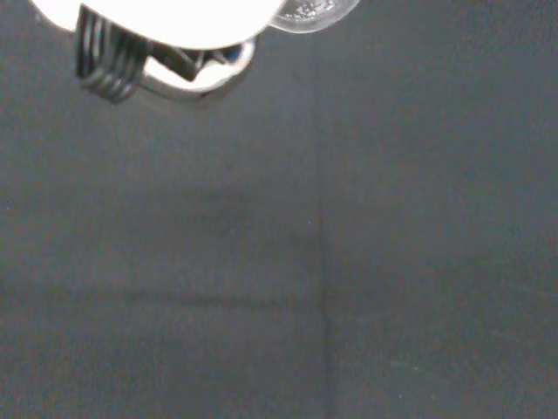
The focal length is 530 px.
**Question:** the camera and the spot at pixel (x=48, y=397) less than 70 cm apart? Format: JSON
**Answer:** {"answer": true}

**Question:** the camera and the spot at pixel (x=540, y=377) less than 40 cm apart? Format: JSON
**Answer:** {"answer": true}

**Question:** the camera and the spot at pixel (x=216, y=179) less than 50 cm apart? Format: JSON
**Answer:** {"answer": true}

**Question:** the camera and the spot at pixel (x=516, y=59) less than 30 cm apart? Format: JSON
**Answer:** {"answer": false}

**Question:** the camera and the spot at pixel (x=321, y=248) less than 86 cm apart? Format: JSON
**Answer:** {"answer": true}

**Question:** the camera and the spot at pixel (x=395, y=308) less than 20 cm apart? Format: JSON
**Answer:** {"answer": false}

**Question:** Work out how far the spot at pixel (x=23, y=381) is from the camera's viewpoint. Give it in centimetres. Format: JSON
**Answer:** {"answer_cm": 29.4}

